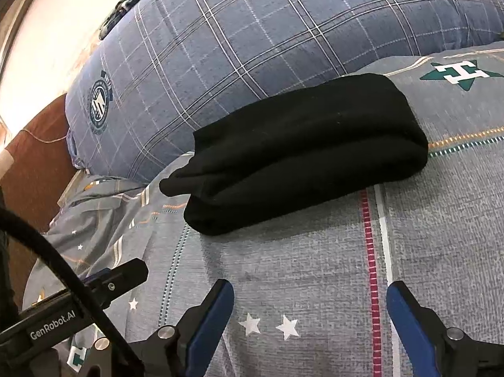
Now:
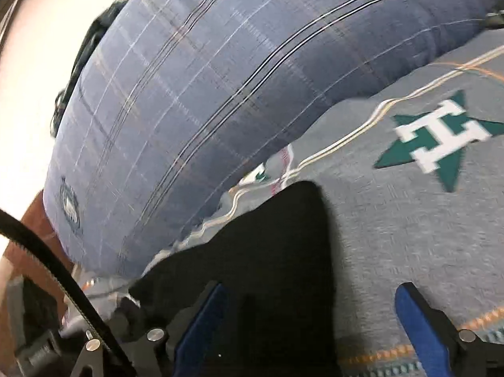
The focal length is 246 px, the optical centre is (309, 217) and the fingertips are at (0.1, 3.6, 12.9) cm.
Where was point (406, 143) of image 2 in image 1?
[440, 72]
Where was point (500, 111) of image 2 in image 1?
[497, 69]
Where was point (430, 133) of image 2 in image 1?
[455, 70]
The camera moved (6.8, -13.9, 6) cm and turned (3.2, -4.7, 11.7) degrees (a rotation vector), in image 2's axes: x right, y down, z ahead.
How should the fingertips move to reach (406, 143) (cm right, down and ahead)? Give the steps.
Match in image 1: (440, 72)
Lens distortion: too large to triangulate
Depth: about 16.6 cm
Right of the camera: about 7.2 cm
Down from the camera: about -5.5 cm
Offset = (right, down, depth) - fingertips = (7.2, -5.5, 16.6) - (0.1, 3.6, 12.9) = (7.1, -9.1, 3.7) cm
If I closed now, would that point be between the fingertips? no
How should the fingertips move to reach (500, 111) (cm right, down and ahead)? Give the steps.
Match in image 1: (497, 69)
Lens distortion: too large to triangulate
Depth: about 12.4 cm
Right of the camera: about 13.7 cm
Down from the camera: about -7.6 cm
Offset = (right, down, depth) - fingertips = (13.7, -7.6, 12.4) - (0.1, 3.6, 12.9) = (13.6, -11.2, -0.5) cm
If I closed now, would that point be between the fingertips? no
